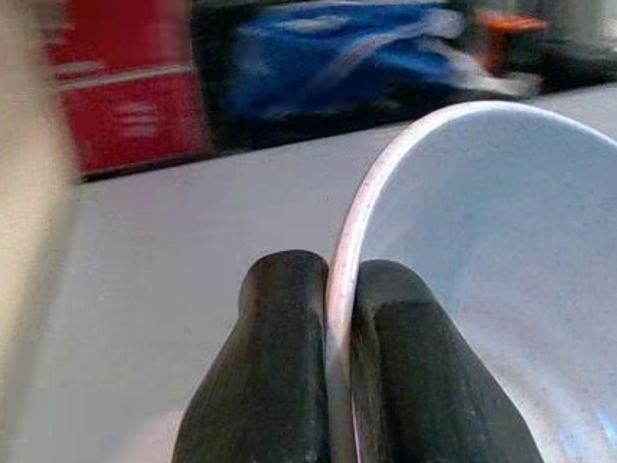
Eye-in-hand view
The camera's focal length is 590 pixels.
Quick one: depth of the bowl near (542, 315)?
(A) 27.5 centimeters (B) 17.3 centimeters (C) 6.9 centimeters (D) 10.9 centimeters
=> B
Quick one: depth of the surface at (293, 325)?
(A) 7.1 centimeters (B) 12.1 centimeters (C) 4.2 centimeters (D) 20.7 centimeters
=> A
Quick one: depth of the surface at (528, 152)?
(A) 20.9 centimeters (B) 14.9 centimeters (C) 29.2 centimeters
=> B
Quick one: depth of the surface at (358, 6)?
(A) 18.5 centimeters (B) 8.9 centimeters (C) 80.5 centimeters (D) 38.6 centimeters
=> C
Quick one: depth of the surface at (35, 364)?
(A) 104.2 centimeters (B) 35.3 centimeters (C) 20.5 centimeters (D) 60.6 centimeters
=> B
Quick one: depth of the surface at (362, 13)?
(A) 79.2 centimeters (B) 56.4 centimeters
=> A
